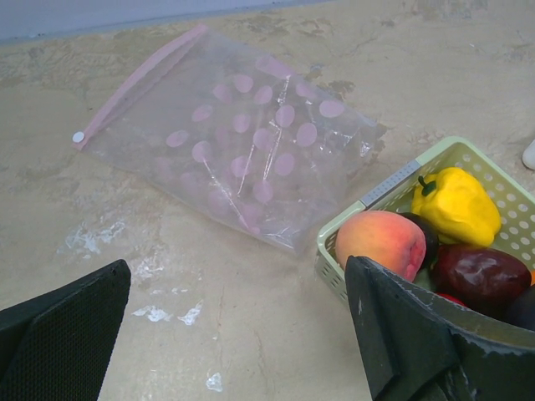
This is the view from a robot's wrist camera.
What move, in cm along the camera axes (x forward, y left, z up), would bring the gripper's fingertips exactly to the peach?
(14.5, -10.5, -0.2)

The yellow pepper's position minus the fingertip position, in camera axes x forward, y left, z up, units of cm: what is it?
(21.9, -20.4, 2.5)

